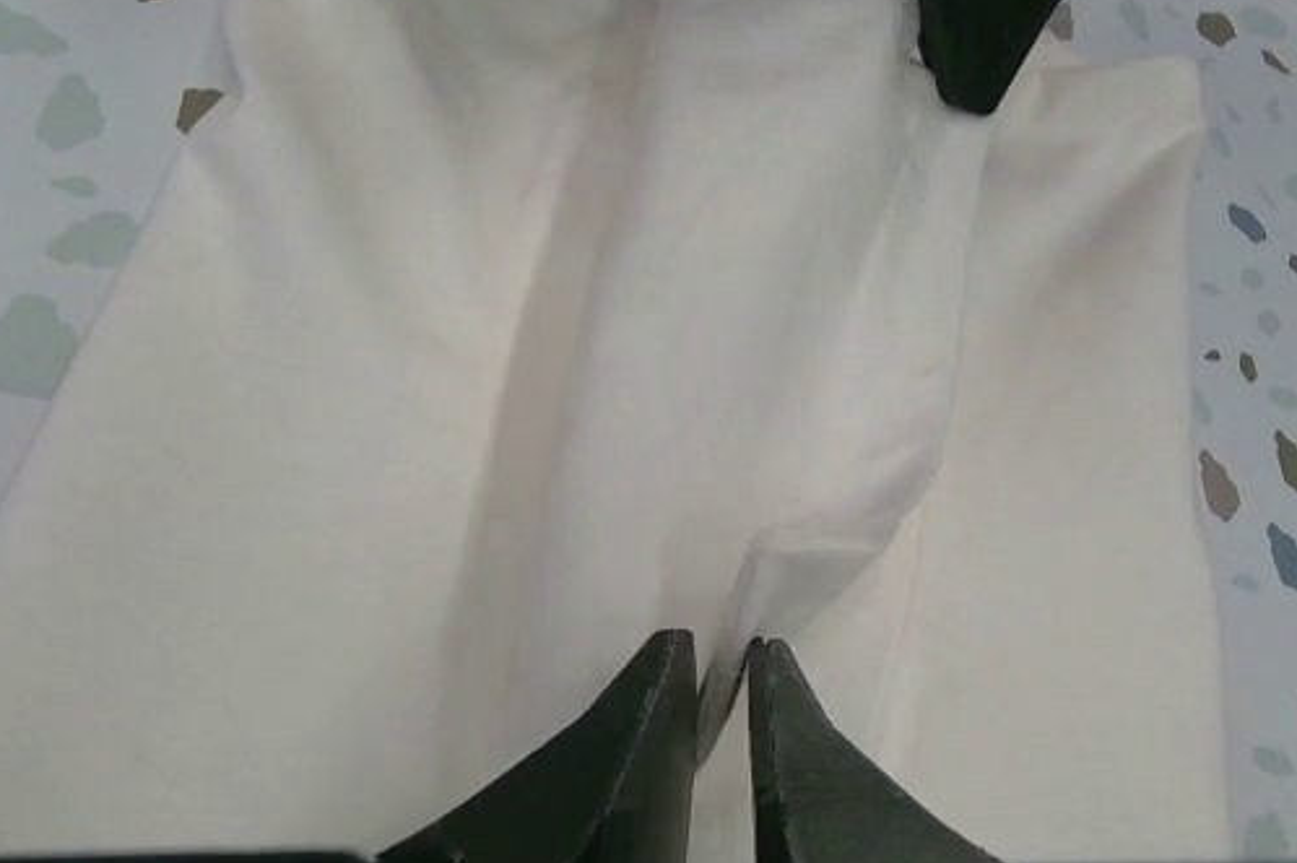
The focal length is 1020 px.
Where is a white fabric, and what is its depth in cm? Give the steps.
Location: (531, 339)
Edge pixels: (81, 353), (1183, 361)
Size in pixels = sqrt((1183 - 81)^2 + (361 - 353)^2) = 1102 px
Actual size: about 24.8 cm
Depth = focal length * actual size / size in pixels = 1020 * 24.8 / 1102 = 23.0 cm
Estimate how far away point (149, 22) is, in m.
0.233
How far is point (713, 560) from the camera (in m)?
0.189
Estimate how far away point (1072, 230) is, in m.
0.287
